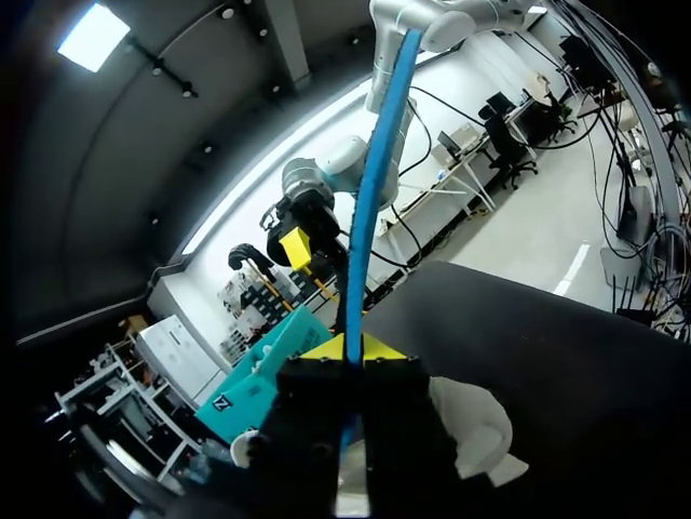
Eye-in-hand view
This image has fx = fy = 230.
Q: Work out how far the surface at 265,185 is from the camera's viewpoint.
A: Around 10.4 ft
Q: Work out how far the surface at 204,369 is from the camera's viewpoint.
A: Around 8.1 ft
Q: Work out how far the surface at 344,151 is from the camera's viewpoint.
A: Around 1.3 ft
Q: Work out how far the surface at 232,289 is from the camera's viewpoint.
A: Around 10.9 ft
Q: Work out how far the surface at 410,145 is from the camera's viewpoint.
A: Around 10.1 ft
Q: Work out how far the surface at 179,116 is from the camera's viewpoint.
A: Around 5.7 ft
